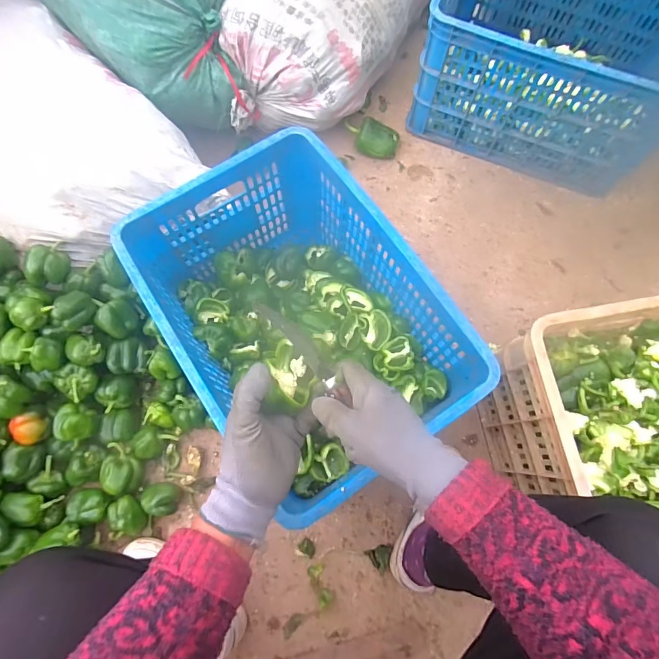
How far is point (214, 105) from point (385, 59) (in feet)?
1.293

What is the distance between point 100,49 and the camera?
782 mm

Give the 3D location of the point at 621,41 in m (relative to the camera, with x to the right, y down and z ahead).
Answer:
(0.657, -0.648, 0.925)

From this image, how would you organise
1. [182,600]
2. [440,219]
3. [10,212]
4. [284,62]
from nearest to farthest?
[182,600] < [10,212] < [284,62] < [440,219]

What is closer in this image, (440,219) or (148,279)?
(148,279)

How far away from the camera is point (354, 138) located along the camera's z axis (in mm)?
965

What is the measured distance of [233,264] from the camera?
30.65 inches

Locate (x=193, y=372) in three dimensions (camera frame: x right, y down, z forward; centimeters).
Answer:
(-18.2, 5.7, 55.0)

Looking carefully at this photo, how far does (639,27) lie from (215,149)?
96.8cm

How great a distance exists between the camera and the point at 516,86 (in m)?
0.796

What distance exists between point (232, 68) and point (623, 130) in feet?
2.513

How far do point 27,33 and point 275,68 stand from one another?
0.448 meters

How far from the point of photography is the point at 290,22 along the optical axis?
30.51 inches

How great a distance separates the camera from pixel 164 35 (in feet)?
2.504

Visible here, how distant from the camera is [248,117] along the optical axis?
34.69 inches

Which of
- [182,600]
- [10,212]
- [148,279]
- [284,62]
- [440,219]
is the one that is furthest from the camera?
[440,219]

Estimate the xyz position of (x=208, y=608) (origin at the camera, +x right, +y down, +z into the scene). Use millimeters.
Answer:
(-94, 216, 319)

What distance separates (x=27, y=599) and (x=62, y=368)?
18.41 inches

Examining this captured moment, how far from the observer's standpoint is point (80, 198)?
27.53 inches

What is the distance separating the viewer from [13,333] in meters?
0.699

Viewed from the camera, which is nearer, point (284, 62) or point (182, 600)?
point (182, 600)

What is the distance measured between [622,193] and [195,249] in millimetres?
926

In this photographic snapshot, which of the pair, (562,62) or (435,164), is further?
(435,164)
